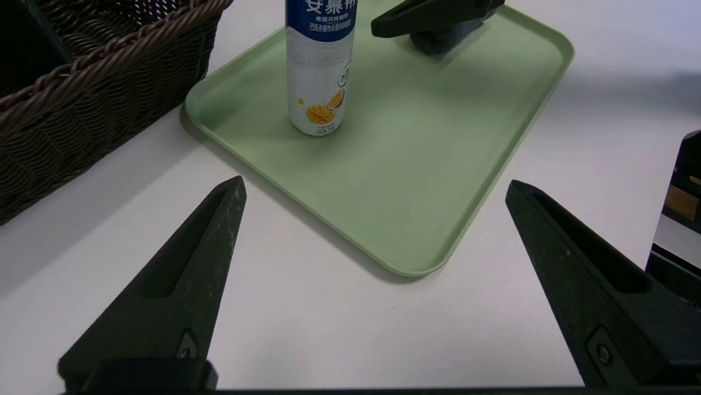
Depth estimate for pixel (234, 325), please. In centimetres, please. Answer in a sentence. The camera is 23.9 centimetres from pixel (234, 325).
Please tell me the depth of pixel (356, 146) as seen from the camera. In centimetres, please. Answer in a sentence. It's about 32.2 centimetres away.
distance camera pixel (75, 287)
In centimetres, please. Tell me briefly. Around 24.1 centimetres.
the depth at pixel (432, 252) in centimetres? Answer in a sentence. Pixel (432, 252) sits about 27.8 centimetres away.
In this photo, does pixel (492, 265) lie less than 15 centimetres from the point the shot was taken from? no
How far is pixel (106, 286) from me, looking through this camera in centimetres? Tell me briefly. Roughly 24.3 centimetres.
